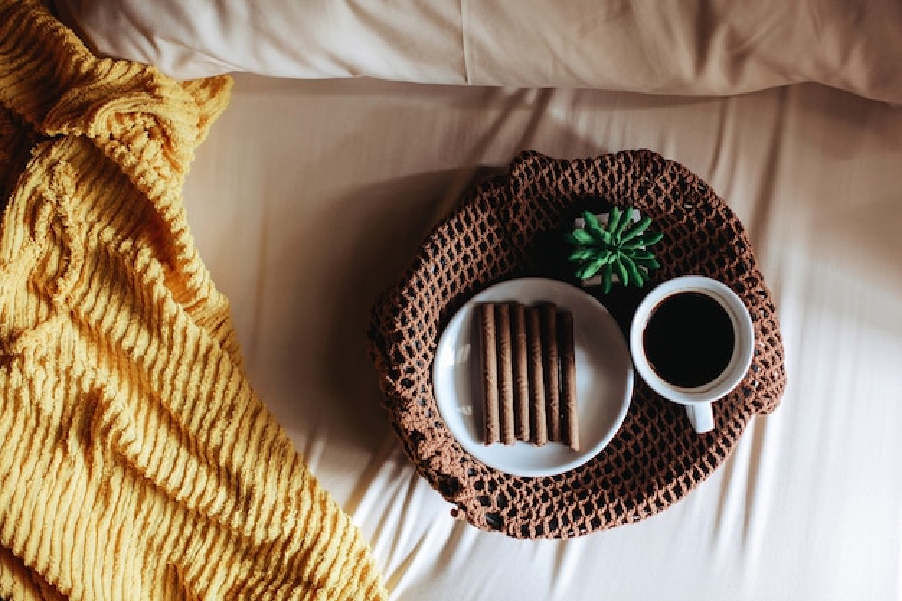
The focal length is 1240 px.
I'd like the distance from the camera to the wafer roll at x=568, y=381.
Somewhere near 1.00 m.
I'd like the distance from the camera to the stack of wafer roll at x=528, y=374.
Somewhere near 1.00 m.
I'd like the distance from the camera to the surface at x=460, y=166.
Somewhere near 1.07 m.
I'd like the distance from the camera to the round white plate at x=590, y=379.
Somewhere near 1.02 m.
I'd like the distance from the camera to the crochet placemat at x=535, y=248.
Somewhere near 1.03 m.
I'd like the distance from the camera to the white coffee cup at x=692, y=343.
Somewhere near 0.98 m.
